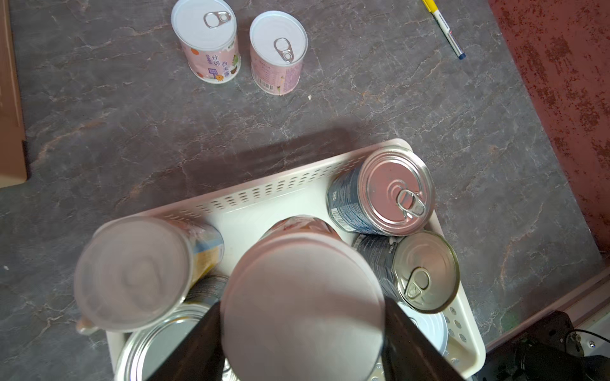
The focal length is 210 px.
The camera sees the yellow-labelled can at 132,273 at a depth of 13.4 centimeters.
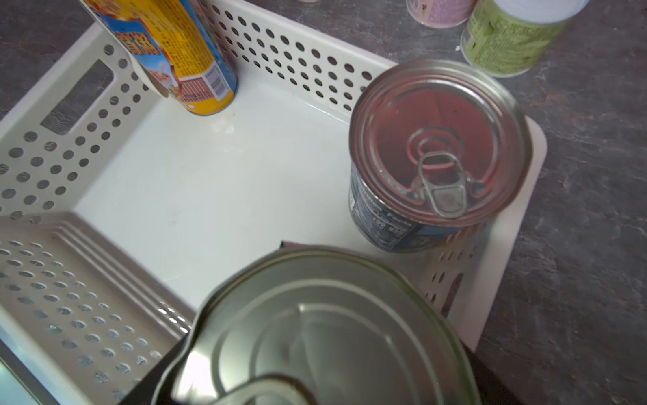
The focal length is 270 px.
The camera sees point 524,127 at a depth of 13.2 centimeters.
